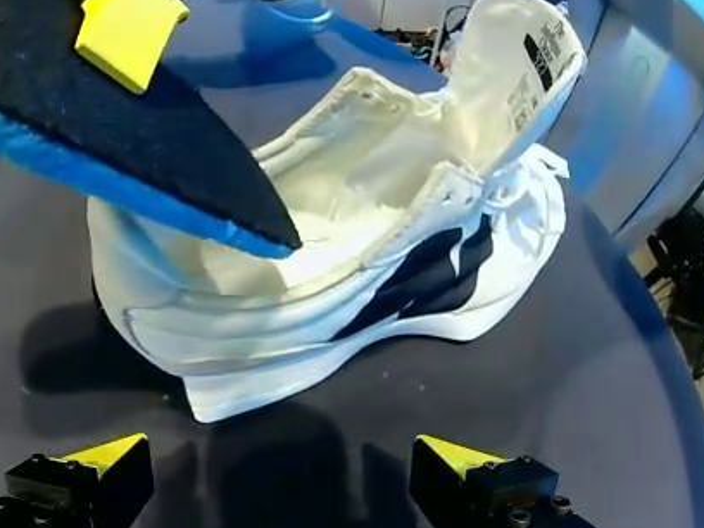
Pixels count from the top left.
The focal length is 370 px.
Depth order question: does the spot at (228, 28) come after the spot at (138, 380) going away from the camera?
Yes

Depth order question: does the spot at (535, 264) come after the spot at (492, 159) going away from the camera?
Yes

Depth order question: does the spot at (182, 283) come after the spot at (9, 266) going away from the camera?
No

Could you tell me how far apart the spot at (182, 283) and the spot at (228, 28) really are? Answer in a sentence.
Measured in 3D, the distance from the spot at (182, 283) to the spot at (228, 28) is 53.0 centimeters.

How far away from the viewer does the spot at (330, 287) sit? Answer in a sentence.
Seen from the camera, the spot at (330, 287) lies at a depth of 11.7 centimeters.

